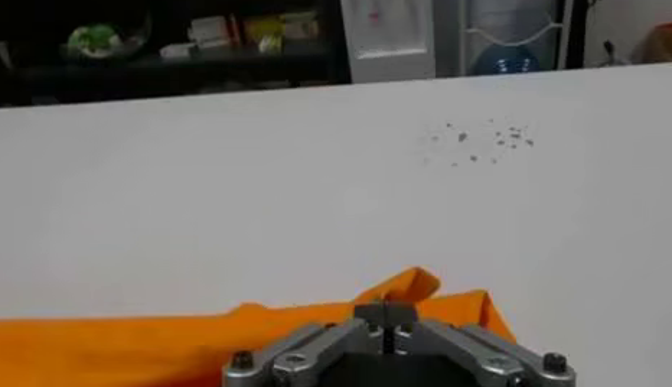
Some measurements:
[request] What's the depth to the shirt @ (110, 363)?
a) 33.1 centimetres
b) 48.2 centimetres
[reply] a) 33.1 centimetres
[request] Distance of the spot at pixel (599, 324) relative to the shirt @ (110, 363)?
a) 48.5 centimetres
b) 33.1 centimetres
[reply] b) 33.1 centimetres
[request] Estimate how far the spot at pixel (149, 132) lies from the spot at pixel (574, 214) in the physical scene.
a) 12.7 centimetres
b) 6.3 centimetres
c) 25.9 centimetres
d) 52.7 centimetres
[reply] d) 52.7 centimetres
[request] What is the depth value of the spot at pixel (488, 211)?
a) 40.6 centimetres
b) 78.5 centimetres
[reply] a) 40.6 centimetres
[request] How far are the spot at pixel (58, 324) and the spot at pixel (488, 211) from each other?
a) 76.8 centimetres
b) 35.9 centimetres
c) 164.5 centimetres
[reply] b) 35.9 centimetres
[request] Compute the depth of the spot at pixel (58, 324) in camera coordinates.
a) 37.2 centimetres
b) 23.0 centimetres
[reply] a) 37.2 centimetres
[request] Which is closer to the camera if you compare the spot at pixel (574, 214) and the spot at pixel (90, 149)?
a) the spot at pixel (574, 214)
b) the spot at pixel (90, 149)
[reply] a) the spot at pixel (574, 214)
